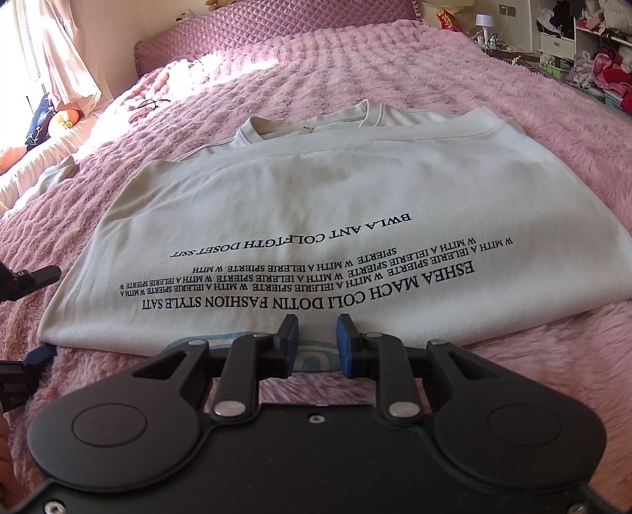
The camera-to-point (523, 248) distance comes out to 15 cm.
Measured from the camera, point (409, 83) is 47 cm away.
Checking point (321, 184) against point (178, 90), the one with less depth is point (321, 184).
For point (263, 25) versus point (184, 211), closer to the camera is point (184, 211).
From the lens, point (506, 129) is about 24 cm away.
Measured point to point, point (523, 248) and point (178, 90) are 167 cm apart.
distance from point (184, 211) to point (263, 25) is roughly 191 cm
